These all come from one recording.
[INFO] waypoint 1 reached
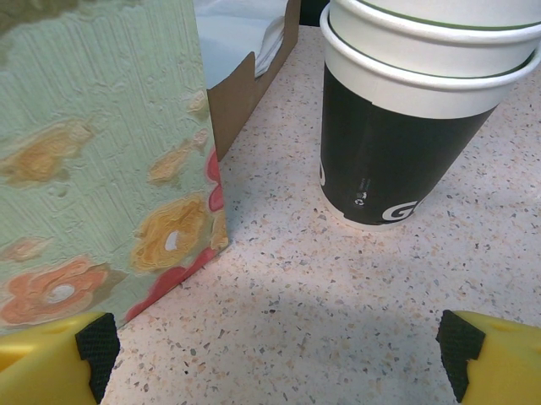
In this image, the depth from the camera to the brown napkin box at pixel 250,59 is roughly 23.4 cm.
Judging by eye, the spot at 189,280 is 18.2 cm from the camera.
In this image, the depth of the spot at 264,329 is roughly 16.6 cm.
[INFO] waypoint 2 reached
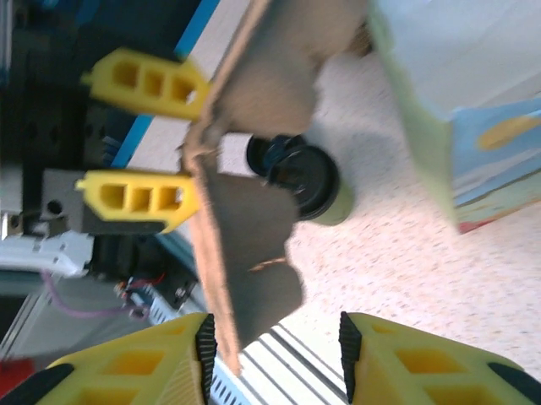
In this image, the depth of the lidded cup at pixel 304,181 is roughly 35.7 cm.
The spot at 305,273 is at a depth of 45.8 cm.
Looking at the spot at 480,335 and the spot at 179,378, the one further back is the spot at 480,335.
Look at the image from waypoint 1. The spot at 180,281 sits 17.7 cm from the camera.
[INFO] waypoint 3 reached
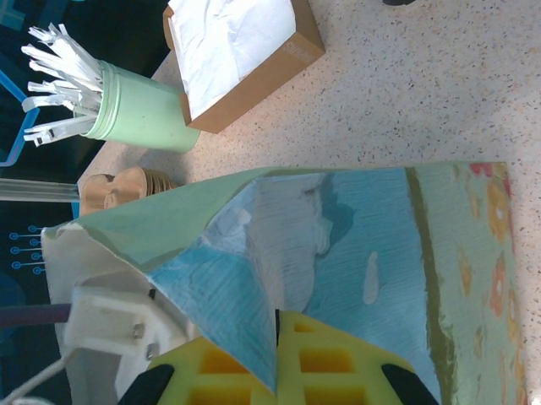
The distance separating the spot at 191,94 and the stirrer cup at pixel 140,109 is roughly 7.5 cm.
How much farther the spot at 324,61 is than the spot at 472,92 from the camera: 10.1 cm.
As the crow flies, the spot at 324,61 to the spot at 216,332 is 38.7 cm.
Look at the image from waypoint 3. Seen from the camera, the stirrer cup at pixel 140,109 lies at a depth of 45.7 cm.
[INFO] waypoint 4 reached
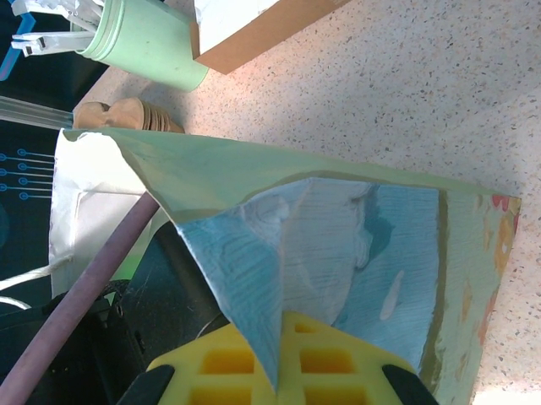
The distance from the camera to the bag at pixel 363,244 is 12.5 cm.
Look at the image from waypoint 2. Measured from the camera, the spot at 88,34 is 12.3 cm away.
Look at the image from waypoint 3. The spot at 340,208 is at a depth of 12.5 cm.
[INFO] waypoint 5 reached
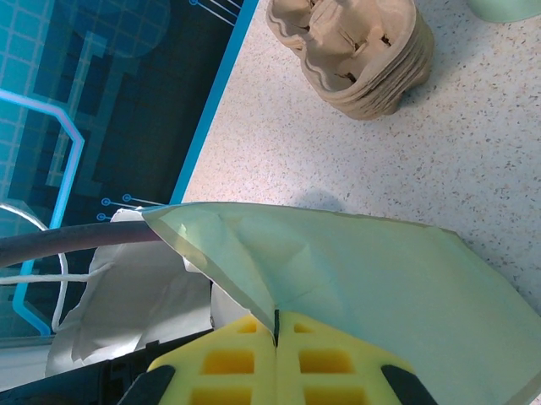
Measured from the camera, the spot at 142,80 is 65.0 cm away.
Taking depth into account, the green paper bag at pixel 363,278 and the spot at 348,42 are 30.0 cm apart.
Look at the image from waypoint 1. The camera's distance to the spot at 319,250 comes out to 19.5 cm.
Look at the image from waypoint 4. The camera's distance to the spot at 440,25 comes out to 29.0 cm.
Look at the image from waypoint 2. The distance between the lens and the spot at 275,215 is 14.5 cm.
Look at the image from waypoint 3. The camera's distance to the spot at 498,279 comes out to 24.5 cm.
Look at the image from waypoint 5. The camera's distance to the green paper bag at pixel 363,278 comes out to 11.9 cm.
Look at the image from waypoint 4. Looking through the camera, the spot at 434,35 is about 29.4 cm away.
